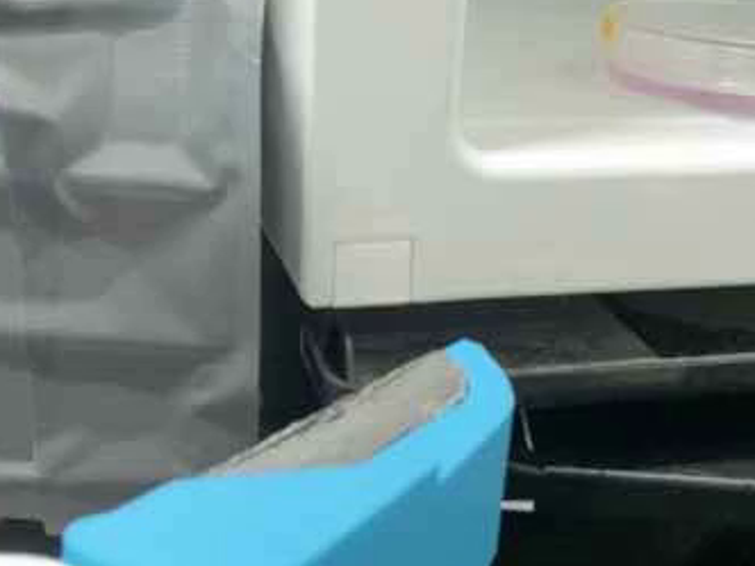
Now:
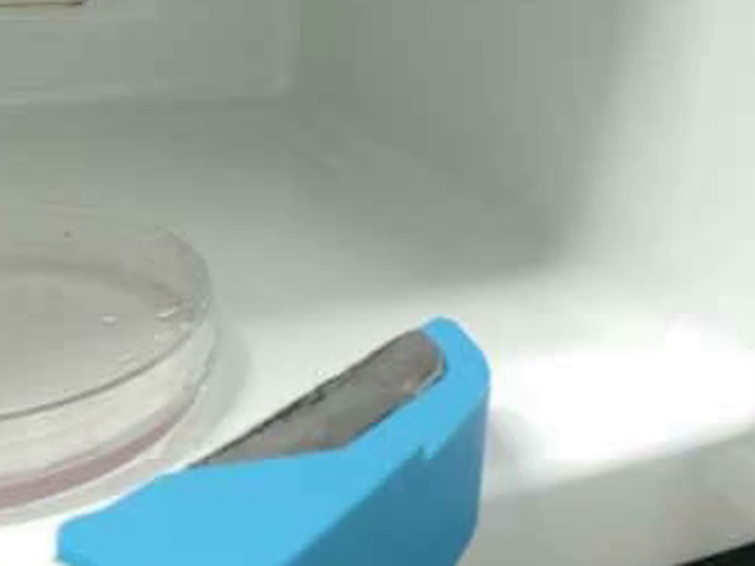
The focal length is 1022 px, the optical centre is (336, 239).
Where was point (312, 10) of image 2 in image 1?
out of view
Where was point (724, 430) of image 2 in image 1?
out of view
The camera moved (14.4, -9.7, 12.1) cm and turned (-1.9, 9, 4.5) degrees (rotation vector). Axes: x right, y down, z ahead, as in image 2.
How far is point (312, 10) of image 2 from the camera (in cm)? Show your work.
In image 1: out of view, so can't triangulate
Estimated depth: about 41.0 cm
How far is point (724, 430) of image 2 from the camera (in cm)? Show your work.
In image 1: out of view, so can't triangulate
Estimated depth: about 20.4 cm
